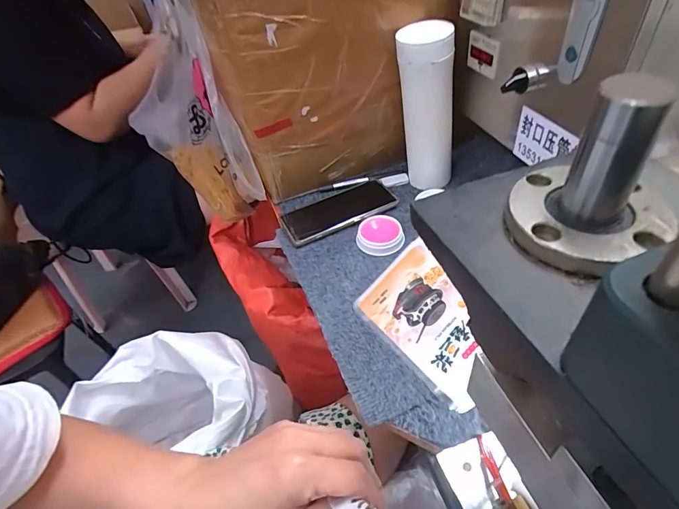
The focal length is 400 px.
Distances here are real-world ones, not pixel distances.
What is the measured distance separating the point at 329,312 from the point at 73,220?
33.09 inches

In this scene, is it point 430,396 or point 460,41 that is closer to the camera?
point 430,396

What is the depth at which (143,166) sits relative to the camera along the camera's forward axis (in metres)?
0.89

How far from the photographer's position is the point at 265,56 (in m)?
0.45

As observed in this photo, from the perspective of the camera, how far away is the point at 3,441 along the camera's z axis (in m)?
0.25

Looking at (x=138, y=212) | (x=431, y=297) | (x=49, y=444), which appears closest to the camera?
(x=49, y=444)

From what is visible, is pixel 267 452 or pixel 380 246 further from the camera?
pixel 380 246

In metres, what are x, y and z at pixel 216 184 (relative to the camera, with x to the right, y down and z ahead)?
(-0.201, -0.115, 0.662)

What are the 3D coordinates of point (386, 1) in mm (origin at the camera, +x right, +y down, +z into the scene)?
(51, -273, 430)

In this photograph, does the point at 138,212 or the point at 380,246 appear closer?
the point at 380,246

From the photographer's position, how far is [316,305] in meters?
0.46

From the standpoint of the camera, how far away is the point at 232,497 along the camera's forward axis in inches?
9.17

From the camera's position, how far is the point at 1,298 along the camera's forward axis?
84.4 centimetres

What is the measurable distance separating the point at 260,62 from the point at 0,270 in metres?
0.75

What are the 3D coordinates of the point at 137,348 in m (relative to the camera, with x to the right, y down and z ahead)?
(-0.346, 0.162, 0.696)

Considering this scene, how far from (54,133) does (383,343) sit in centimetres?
84.2

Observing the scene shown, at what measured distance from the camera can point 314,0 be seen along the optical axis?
402mm

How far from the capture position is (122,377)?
0.71 metres

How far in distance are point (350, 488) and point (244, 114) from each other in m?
0.44

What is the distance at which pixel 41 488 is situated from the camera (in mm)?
295

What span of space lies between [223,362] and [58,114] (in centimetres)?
60.2

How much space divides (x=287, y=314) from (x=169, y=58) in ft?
1.45

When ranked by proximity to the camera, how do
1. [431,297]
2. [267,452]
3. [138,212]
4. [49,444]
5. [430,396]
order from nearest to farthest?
[267,452] → [49,444] → [430,396] → [431,297] → [138,212]
